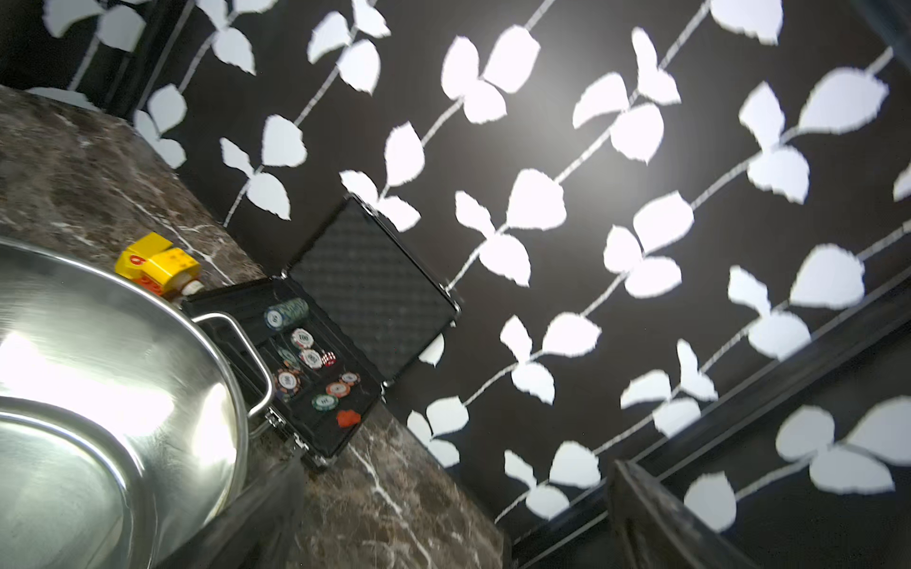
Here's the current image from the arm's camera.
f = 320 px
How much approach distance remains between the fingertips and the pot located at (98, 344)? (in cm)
About 15.0 centimeters.

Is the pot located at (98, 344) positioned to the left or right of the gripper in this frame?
Left.

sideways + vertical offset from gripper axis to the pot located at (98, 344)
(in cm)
29.1 centimeters left, 6.4 centimeters down.

